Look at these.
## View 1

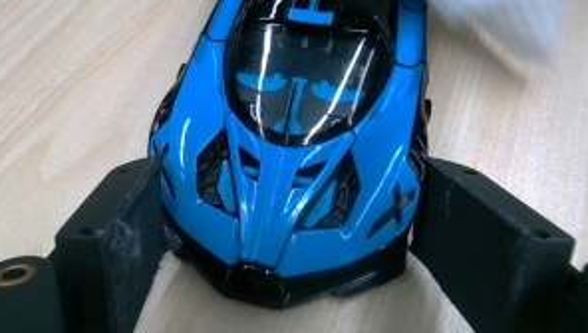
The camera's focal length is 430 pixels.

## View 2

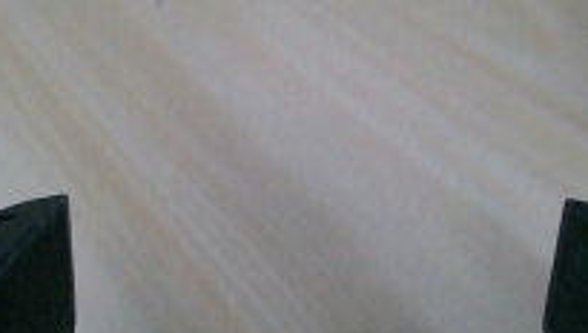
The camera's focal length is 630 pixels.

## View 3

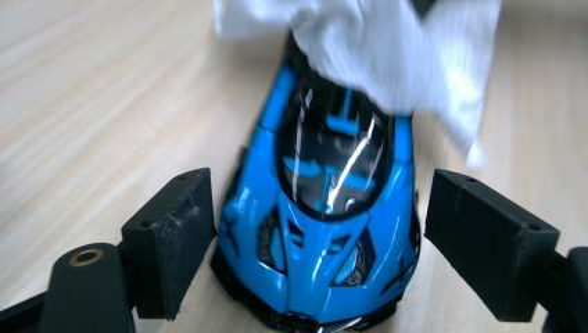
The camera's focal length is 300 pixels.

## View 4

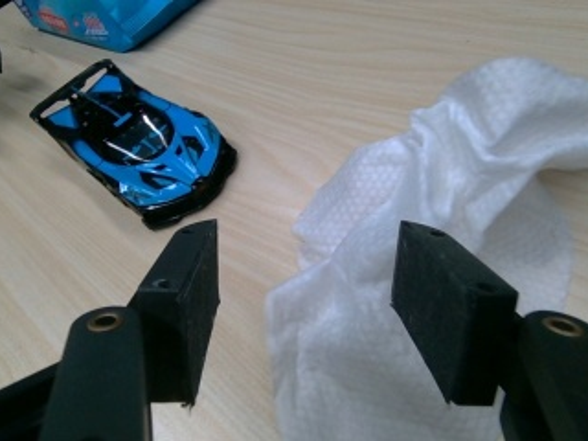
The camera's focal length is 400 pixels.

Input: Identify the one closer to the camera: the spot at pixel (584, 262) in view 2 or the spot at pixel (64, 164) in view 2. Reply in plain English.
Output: The spot at pixel (584, 262) in view 2 is closer to the camera.
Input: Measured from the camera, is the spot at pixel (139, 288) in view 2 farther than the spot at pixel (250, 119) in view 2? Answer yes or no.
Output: no
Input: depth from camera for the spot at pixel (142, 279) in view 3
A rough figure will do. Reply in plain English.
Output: Looks like 6 cm.
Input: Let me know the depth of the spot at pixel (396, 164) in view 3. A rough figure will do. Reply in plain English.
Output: Around 10 cm.
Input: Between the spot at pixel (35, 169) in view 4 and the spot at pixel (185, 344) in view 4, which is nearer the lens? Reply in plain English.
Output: The closer one is the spot at pixel (185, 344) in view 4.
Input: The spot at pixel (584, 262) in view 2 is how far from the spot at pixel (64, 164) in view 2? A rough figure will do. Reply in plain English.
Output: approx 11 cm
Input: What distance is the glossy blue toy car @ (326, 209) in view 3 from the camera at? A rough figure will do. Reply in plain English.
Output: Its depth is about 9 cm.
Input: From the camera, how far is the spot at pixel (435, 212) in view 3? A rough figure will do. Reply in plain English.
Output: Roughly 8 cm.
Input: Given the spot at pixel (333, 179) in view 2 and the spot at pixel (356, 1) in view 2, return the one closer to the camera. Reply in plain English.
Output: The spot at pixel (333, 179) in view 2 is closer.
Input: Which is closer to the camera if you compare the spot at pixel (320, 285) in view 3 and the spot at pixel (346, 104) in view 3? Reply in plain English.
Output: It looks like the spot at pixel (320, 285) in view 3 is nearer.
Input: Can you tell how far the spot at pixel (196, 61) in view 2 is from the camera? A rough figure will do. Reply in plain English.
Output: Estimated at 16 cm.
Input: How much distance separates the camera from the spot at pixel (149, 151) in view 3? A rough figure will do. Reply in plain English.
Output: Approximately 13 cm.
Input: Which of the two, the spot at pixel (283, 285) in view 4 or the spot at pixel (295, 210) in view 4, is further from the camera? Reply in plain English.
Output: The spot at pixel (295, 210) in view 4 is farther.
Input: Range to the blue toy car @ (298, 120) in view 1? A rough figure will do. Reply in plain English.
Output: Close to 9 cm.
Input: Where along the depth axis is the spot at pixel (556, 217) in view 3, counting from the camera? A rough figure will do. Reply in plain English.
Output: Depth: 14 cm.
